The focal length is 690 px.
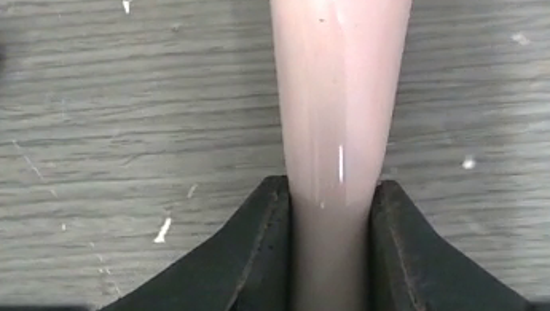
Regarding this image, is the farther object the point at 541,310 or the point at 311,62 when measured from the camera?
the point at 311,62

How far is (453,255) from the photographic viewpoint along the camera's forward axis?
0.099 metres

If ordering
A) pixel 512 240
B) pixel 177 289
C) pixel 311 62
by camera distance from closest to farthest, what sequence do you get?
pixel 177 289, pixel 311 62, pixel 512 240

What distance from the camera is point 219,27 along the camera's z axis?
174 mm

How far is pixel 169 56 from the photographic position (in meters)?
0.177

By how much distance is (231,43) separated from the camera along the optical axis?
174mm

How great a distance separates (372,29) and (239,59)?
51 millimetres

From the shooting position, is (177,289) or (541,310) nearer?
(541,310)

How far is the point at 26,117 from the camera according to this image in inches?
7.17

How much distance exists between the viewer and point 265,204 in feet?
0.416

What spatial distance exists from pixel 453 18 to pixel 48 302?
125 millimetres

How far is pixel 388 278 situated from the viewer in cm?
9.1

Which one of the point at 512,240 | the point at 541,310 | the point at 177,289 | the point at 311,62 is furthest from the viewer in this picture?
the point at 512,240

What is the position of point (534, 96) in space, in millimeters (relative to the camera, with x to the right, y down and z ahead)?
(64, -15, 165)

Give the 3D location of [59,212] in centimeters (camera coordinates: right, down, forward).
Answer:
(-5.4, 1.4, 18.2)

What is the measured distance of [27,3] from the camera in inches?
7.11

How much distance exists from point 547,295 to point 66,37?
5.40 inches

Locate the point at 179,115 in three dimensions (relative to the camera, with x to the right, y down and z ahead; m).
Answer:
(-0.024, -0.010, 0.177)

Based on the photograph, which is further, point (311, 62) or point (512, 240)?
point (512, 240)

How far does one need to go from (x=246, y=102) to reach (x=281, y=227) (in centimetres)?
6.1

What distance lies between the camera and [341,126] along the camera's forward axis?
0.132 metres

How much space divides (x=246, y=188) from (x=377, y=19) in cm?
6.2

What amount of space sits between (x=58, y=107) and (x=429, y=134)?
94mm
